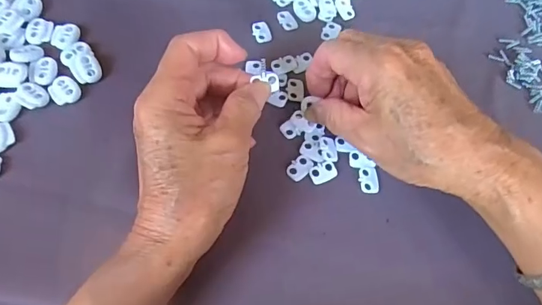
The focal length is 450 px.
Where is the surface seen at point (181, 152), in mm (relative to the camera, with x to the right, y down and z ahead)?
(-47, 0, 235)

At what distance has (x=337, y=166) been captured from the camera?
1.011 ft

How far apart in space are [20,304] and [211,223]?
0.131 meters

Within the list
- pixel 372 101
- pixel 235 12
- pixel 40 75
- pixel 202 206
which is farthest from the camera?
pixel 235 12

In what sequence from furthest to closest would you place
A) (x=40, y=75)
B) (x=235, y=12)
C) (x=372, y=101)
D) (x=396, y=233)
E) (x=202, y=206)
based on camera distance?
(x=235, y=12)
(x=40, y=75)
(x=396, y=233)
(x=372, y=101)
(x=202, y=206)

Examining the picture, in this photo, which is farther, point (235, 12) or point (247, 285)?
point (235, 12)

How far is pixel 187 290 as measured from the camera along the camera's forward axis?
0.265 m

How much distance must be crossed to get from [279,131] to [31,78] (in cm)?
18.0

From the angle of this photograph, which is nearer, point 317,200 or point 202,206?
point 202,206

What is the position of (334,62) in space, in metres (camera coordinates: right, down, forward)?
(0.039, -0.056, 0.282)

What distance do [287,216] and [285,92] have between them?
0.305 feet

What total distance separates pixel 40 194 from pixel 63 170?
0.068 ft

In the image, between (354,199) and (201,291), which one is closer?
(201,291)

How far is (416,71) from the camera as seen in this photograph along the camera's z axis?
251mm

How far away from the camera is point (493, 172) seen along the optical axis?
232mm

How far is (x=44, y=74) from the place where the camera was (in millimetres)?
325

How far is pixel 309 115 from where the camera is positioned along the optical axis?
0.314m

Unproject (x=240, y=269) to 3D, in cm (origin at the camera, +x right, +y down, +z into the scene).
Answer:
(-1.9, 7.2, 27.9)

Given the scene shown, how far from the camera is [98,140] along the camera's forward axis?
31.2 cm

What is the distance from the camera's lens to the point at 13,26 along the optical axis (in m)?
0.339

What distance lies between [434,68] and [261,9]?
6.33 inches

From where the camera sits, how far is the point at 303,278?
0.937 ft

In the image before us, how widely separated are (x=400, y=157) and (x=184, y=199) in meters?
0.121
